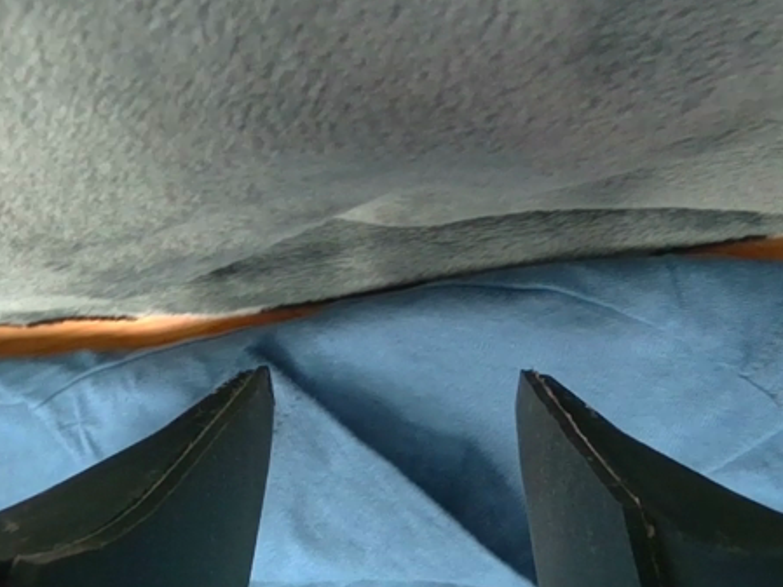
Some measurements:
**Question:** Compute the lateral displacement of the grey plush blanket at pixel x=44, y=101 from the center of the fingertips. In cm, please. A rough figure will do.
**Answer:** left 4 centimetres

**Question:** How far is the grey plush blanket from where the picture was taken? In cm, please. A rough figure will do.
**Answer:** 8 centimetres

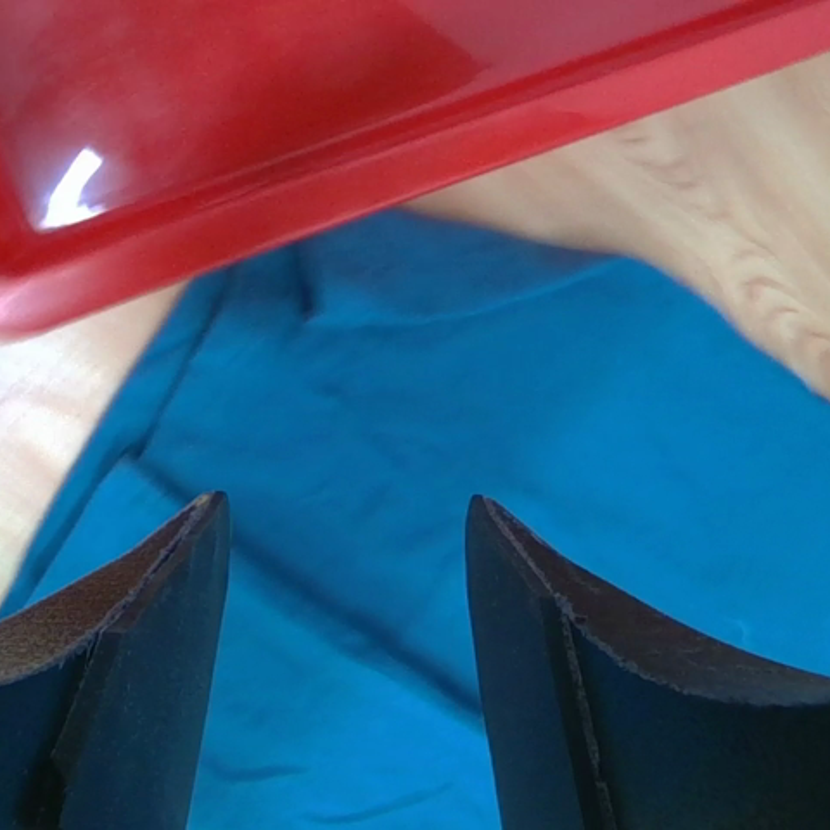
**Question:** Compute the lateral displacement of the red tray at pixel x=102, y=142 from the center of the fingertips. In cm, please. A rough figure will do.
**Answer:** left 8 centimetres

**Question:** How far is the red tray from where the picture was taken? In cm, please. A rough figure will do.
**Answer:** 23 centimetres

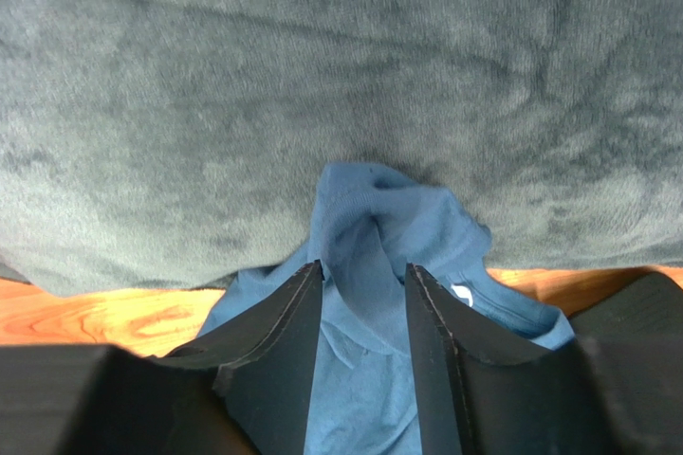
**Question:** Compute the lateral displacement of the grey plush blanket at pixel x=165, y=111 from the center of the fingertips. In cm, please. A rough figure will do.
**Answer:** left 8 centimetres

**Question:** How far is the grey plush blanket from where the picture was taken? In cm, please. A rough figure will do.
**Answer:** 16 centimetres

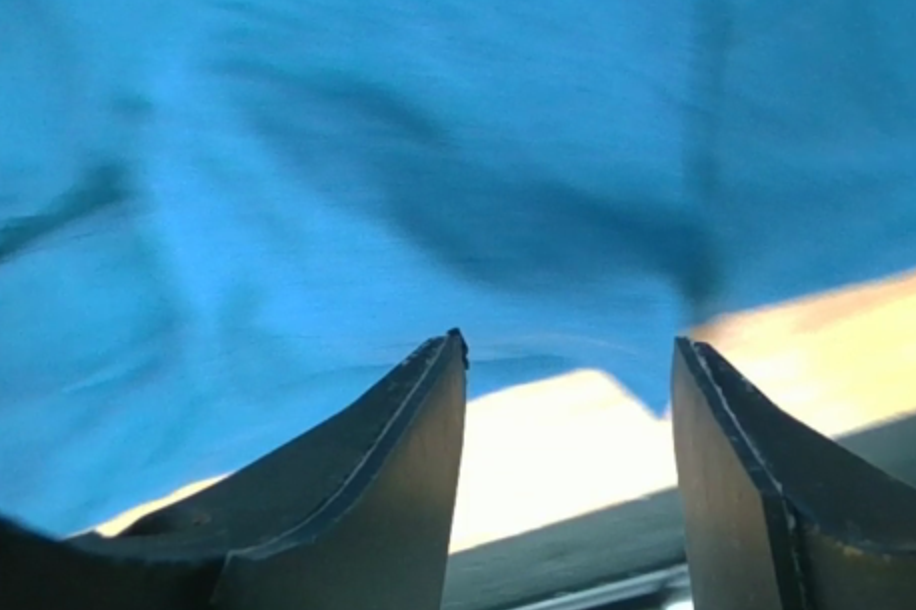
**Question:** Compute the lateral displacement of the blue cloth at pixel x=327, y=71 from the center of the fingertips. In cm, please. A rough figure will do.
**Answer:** left 7 centimetres

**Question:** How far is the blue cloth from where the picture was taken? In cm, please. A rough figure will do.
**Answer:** 24 centimetres

